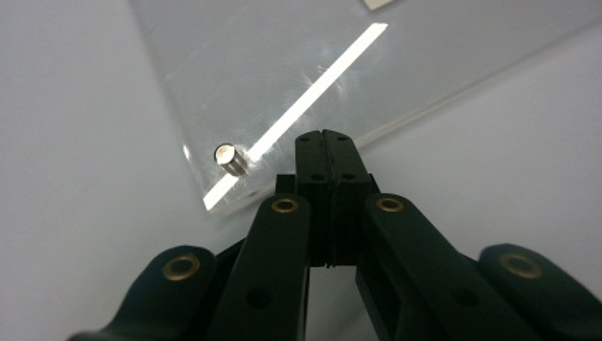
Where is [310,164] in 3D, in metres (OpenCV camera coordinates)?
(0.003, -0.002, 0.090)

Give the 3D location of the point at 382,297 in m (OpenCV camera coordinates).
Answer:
(0.020, 0.031, 0.073)

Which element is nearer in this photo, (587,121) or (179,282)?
(179,282)

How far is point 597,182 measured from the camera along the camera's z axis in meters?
0.13

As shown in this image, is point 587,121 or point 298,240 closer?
point 298,240

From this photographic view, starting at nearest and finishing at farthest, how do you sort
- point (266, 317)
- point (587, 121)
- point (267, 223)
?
point (266, 317) → point (267, 223) → point (587, 121)

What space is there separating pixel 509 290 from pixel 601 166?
0.12 metres

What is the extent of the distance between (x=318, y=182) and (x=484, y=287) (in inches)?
1.68

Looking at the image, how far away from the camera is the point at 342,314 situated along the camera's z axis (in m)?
0.13

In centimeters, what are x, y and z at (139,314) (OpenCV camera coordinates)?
(-2.5, 2.3, 4.9)

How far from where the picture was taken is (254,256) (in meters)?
0.06

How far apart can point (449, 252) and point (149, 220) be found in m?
0.14

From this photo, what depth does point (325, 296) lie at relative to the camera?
13.0 centimetres

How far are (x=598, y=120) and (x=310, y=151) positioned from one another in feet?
0.45

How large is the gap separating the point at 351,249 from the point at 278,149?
8.0 cm

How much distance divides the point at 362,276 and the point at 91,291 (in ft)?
0.46

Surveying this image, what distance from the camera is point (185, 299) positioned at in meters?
0.05

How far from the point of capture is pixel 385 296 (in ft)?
0.24

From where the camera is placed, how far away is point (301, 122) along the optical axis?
15.8 cm

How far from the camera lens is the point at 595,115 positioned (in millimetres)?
137

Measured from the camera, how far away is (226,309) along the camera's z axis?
0.05 meters

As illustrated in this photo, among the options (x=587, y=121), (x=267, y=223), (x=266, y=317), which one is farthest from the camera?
(x=587, y=121)

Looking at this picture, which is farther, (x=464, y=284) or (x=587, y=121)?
(x=587, y=121)
